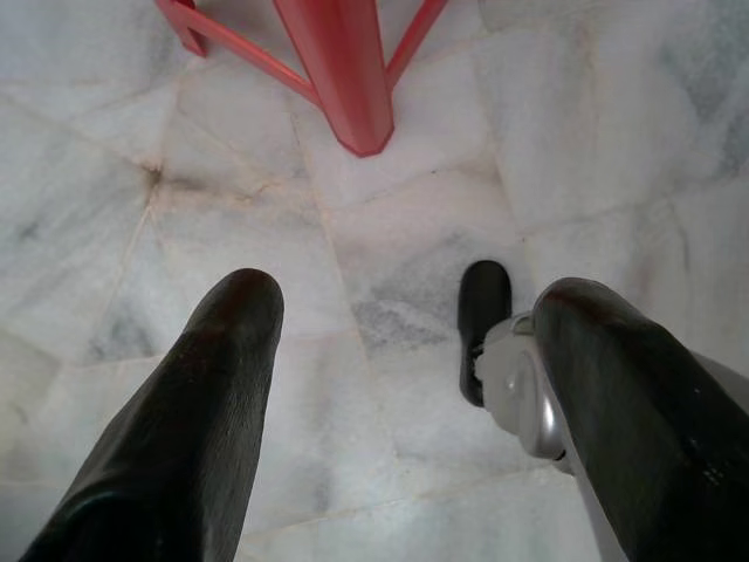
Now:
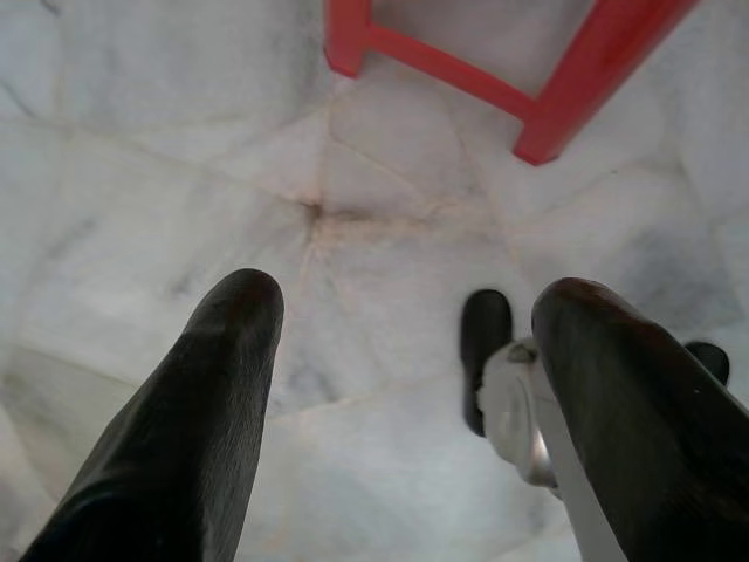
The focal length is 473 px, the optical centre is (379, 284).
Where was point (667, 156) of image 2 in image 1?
[486, 162]
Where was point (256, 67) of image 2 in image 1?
[119, 38]
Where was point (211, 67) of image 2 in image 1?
[79, 33]
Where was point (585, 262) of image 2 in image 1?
[396, 255]
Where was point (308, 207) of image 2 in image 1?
[149, 172]
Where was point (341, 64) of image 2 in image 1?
[191, 45]
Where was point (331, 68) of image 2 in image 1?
[185, 47]
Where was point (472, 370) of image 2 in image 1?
hidden
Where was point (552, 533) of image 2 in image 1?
[336, 515]
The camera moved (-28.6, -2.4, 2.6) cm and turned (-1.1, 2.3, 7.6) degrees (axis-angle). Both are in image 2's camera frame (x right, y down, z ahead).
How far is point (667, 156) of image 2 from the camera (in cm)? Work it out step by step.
Same point in image 1: (486, 162)
Lens distortion: small
Without the rotation = (486, 162) rotated by (1.1, -2.3, -7.6) degrees = (449, 141)
Shift in x = 449 - 667 = -218 px
Pixels from centre = 449 - 379 = 70 px
Depth = (focal length · move right - pixels from centre · move ahead) / shift = (473 · (-28.6) - 70 · 2.6) / (-218) = (-13527.8 - 182) / (-218) = -13709.8 / (-218) = 62.9 cm
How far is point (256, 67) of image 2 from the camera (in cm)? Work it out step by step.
Same point in image 1: (119, 38)
Lens distortion: small
Without the rotation = (119, 38) rotated by (1.1, -2.3, -7.6) degrees = (59, 59)
Shift in x = 59 - 256 = -197 px
Pixels from centre = 59 - 379 = -320 px
Depth = (focal length · move right - pixels from centre · move ahead) / shift = (473 · (-28.6) - (-320) · 2.6) / (-197) = (-13527.8 - (-832)) / (-197) = -12695.8 / (-197) = 64.4 cm
